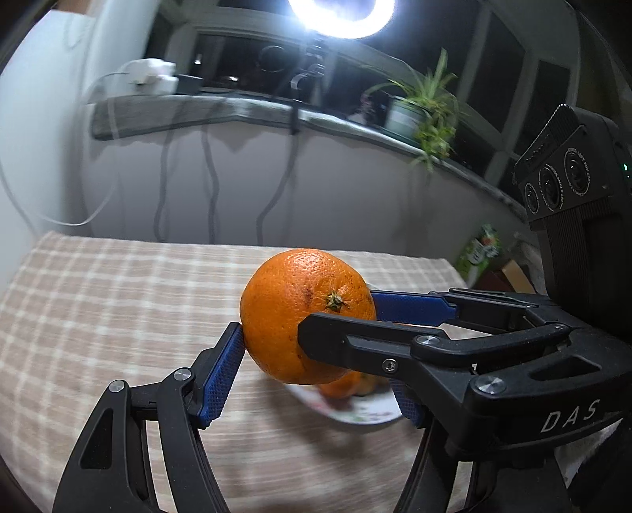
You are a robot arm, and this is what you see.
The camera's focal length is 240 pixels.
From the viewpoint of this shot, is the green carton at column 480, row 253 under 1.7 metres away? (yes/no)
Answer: Yes.
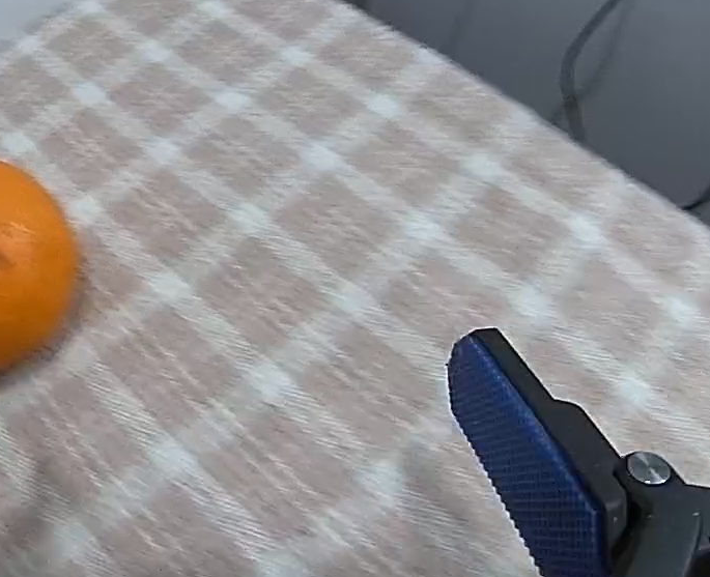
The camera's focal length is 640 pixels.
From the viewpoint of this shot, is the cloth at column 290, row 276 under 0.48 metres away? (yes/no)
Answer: Yes.
